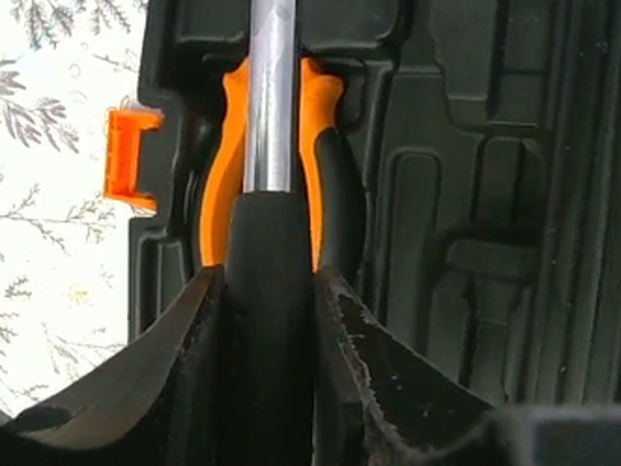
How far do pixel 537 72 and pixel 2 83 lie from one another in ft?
0.77

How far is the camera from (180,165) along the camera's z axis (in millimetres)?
249

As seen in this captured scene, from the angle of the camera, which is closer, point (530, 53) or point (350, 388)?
point (350, 388)

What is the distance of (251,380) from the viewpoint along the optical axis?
0.12m

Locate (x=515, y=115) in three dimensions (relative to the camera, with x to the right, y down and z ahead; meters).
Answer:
(0.059, -0.034, 0.214)

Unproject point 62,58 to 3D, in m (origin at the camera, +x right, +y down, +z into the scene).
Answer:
(-0.107, -0.075, 0.308)

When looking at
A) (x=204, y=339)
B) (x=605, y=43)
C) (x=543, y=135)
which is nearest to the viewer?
(x=204, y=339)

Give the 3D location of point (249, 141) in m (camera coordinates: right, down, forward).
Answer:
(-0.011, -0.017, 0.134)

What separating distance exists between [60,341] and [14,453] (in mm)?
298

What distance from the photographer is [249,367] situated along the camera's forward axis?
0.392 ft

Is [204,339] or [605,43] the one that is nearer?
[204,339]

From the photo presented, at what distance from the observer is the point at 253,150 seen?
13.2 cm

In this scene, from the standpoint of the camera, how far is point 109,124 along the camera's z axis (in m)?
0.29

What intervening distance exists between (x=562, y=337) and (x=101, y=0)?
0.22 meters

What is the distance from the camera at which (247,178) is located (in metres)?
0.13

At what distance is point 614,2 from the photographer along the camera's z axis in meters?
0.19

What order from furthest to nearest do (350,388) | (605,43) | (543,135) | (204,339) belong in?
(543,135), (605,43), (204,339), (350,388)

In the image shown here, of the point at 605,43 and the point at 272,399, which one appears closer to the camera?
the point at 272,399

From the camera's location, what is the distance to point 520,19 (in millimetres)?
209

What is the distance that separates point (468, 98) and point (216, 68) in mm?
90

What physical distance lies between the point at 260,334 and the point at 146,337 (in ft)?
0.07

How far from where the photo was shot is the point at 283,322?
0.12 meters

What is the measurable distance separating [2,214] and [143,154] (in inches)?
4.53
